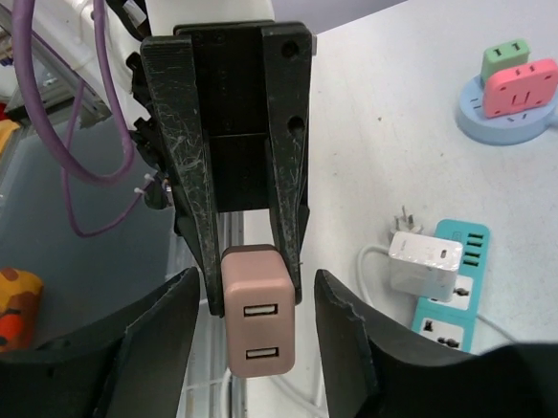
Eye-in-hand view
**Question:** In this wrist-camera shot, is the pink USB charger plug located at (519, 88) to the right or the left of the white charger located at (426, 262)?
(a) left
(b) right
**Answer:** b

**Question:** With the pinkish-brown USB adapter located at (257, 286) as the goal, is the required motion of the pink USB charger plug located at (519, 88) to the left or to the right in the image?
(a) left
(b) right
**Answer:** a

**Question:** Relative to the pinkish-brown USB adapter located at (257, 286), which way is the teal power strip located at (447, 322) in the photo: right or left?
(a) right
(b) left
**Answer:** a

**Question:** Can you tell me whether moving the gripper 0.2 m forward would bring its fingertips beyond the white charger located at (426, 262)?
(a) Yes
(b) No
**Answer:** a

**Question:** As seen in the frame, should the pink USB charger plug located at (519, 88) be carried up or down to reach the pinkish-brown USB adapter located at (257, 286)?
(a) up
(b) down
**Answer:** b

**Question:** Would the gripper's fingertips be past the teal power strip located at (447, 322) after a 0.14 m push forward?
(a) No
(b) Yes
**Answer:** b

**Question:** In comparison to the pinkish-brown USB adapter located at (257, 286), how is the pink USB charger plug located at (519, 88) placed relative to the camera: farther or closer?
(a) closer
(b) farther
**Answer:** b

